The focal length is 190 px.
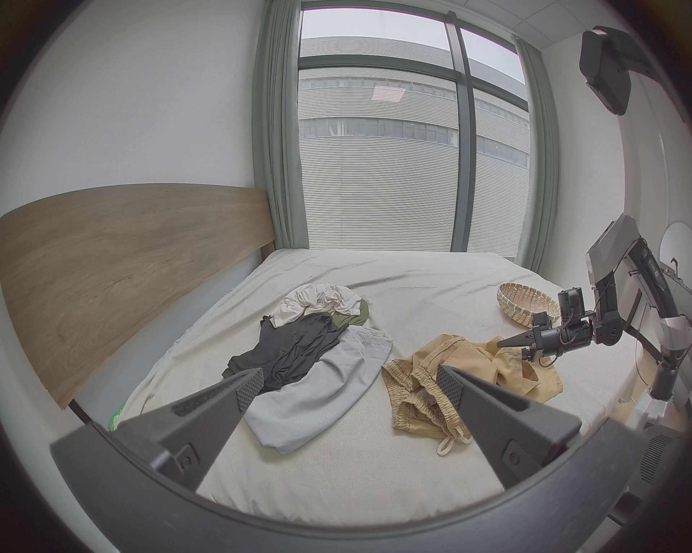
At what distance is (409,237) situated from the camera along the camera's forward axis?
155.0 cm

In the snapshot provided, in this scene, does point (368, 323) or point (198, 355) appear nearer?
point (198, 355)

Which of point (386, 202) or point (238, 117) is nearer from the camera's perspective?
point (238, 117)

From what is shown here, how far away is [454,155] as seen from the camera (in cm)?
130.4

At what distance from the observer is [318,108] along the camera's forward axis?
45.77 inches

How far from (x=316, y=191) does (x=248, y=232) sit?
67.1 centimetres

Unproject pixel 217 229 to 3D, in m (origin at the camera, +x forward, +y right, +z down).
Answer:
(0.728, -0.578, -0.214)

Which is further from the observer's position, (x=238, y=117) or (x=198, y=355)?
(x=238, y=117)

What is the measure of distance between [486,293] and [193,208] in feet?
4.289

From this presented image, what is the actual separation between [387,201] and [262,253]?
1.062 m

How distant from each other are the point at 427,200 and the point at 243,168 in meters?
1.434

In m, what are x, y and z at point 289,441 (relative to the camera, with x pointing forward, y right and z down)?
(0.236, -0.090, 0.270)

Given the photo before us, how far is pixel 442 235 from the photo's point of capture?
1.558 metres

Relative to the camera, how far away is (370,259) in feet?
3.995

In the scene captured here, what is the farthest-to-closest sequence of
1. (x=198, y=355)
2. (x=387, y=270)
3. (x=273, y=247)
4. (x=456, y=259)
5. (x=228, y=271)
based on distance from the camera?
(x=273, y=247), (x=456, y=259), (x=387, y=270), (x=228, y=271), (x=198, y=355)

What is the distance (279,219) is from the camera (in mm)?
1342

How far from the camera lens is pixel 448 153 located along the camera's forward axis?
1.297m

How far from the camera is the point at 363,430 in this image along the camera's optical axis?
28.3 centimetres

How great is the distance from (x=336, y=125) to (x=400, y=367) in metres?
1.633

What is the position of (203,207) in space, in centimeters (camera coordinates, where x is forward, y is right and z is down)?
(63.2, -58.8, -28.7)

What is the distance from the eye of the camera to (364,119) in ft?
3.947

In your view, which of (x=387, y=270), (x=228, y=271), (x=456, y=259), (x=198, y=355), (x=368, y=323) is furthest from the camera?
(x=456, y=259)

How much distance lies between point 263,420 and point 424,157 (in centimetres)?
181.2
